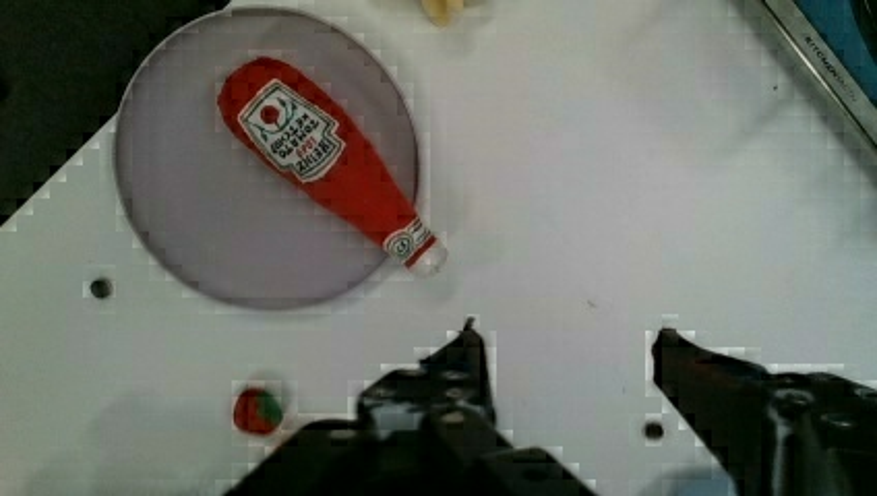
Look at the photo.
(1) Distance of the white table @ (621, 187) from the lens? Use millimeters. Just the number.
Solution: 525
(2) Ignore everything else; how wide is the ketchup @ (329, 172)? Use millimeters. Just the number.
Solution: 58
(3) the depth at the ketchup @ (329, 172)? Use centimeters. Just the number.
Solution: 46.6
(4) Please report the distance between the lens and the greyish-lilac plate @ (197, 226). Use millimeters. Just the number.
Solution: 518
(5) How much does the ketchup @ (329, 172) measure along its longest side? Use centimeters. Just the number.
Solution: 20.7
